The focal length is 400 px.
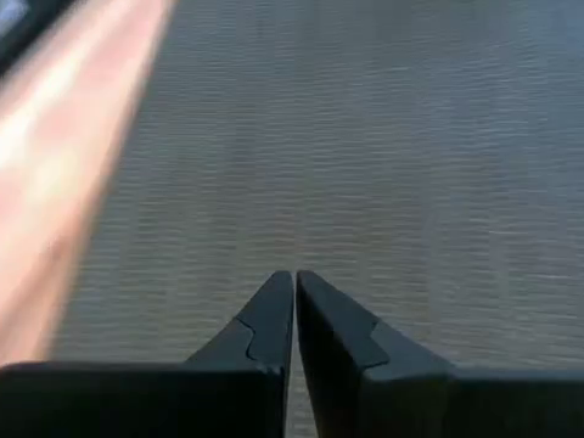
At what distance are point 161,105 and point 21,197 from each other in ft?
0.39

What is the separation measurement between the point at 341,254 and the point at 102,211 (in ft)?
0.52

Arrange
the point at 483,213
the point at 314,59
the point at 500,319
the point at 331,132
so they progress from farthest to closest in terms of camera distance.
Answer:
1. the point at 314,59
2. the point at 331,132
3. the point at 483,213
4. the point at 500,319

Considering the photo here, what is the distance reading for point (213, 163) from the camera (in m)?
0.27

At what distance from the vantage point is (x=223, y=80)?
30.4 centimetres

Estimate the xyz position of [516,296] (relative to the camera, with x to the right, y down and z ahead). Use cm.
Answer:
(11.9, 4.1, 22.0)

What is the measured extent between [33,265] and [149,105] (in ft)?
0.47

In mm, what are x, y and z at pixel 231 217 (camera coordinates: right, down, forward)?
(-39, -1, 247)

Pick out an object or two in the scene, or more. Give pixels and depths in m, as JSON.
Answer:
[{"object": "ribbed mat", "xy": [415, 158], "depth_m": 0.264}]

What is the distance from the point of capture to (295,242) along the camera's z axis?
0.778 ft

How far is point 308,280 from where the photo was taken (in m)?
0.10

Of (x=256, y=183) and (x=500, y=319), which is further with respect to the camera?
(x=256, y=183)

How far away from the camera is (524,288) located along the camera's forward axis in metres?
0.22

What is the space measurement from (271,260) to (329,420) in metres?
0.16

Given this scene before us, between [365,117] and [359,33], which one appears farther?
[359,33]

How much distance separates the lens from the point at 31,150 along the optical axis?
10.91 inches

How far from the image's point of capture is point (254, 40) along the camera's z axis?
325 mm

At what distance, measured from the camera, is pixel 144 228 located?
0.803 feet
